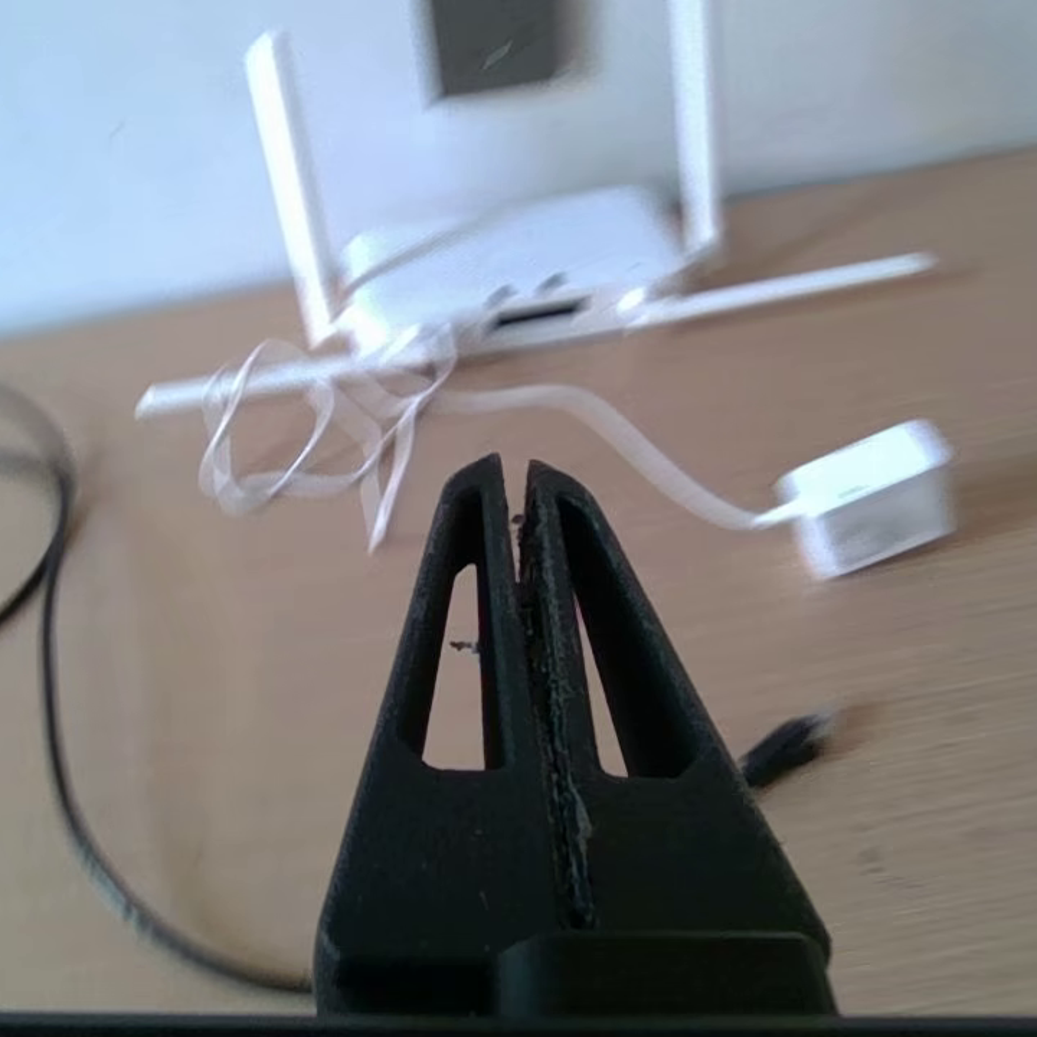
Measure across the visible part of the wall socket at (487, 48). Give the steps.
Physical size ≈ 8.0 cm
Edges: (434, 48), (560, 48)
Size in pixels = 560 − 434 = 126 px
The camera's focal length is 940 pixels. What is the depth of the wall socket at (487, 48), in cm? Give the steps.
Depth = focal length × physical size / size in pixels = 940 × 8.0 / 126 = 59.7 cm
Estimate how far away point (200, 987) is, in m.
0.308
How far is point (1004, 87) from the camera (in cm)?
63.0
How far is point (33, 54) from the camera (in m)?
0.557
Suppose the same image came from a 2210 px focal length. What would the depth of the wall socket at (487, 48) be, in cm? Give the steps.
Depth = focal length × physical size / size in pixels = 2210 × 8.0 / 126 = 140.3 cm
